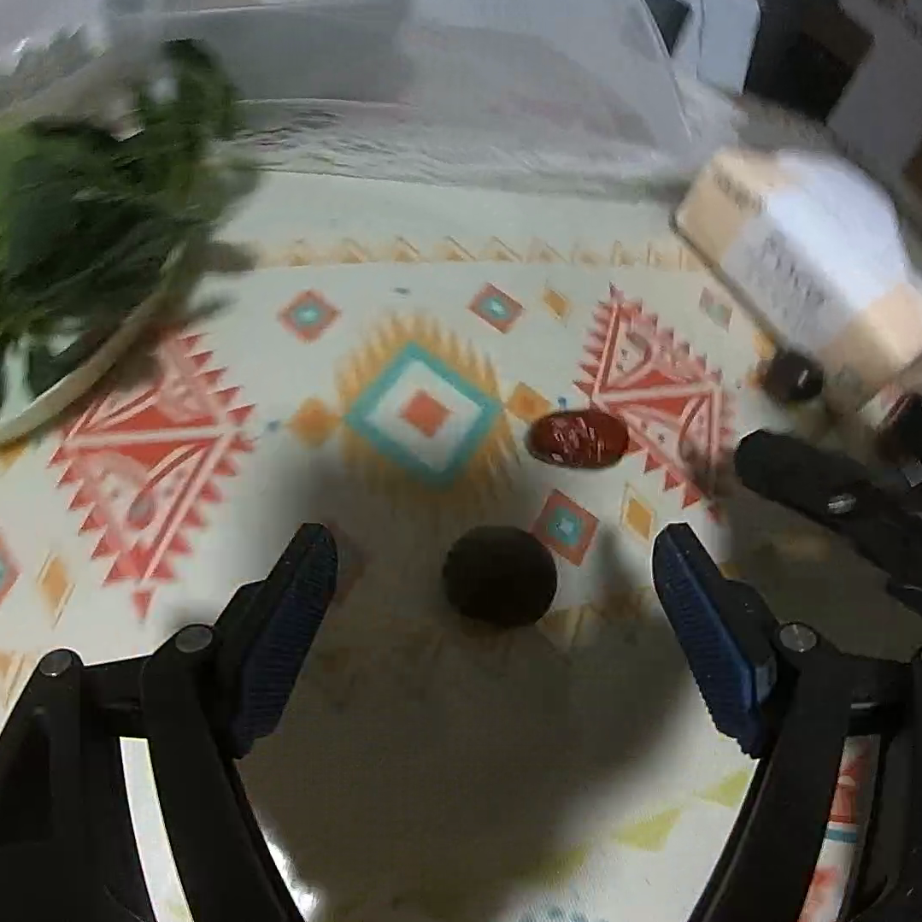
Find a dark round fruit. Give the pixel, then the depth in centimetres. 499,573, 12 centimetres
